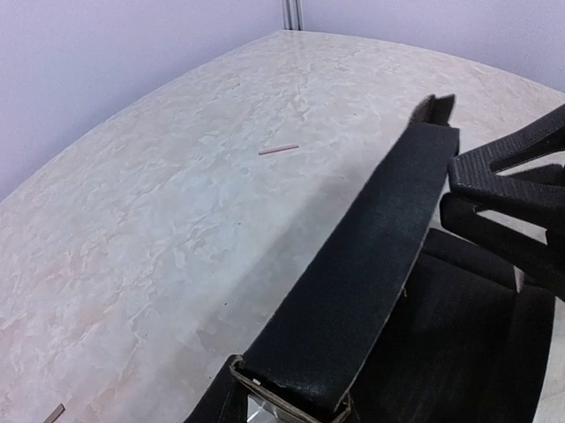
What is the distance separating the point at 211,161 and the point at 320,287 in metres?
0.212

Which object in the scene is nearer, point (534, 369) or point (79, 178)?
point (534, 369)

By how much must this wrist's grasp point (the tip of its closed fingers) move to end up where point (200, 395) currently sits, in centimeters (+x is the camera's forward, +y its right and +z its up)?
(4.0, -4.3, -4.1)

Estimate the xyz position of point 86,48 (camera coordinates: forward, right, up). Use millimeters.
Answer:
(325, -267, 222)

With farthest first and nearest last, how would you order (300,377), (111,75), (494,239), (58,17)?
(111,75), (58,17), (494,239), (300,377)

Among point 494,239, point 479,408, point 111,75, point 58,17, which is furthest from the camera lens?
point 111,75

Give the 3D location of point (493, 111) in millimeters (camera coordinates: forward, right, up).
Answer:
(289, 241, 116)

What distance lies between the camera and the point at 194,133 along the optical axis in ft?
1.015

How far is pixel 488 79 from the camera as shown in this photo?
1.156ft

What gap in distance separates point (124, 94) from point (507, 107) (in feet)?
1.718

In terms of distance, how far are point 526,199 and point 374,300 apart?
2.16 inches

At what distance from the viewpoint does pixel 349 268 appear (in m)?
0.084

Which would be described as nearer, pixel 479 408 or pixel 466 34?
pixel 479 408

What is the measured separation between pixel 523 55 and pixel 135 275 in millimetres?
607

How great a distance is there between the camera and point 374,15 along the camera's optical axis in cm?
51.5

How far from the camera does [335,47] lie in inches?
18.34

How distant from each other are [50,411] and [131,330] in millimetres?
80

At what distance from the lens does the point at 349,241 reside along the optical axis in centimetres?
9.0

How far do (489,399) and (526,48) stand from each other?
529 mm

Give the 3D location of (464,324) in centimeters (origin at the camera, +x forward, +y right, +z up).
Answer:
(14.1, 9.7, -6.1)

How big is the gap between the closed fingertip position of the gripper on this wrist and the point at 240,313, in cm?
7.6

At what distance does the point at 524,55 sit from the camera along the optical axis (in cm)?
36.1

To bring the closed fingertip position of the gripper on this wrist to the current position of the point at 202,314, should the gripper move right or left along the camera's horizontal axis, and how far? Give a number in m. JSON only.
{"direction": "left", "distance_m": 0.047}

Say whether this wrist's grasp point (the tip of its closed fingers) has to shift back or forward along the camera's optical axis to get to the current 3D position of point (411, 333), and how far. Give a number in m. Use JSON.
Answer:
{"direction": "forward", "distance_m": 0.049}

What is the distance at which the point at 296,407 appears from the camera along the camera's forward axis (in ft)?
0.211

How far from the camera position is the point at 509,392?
0.109 meters
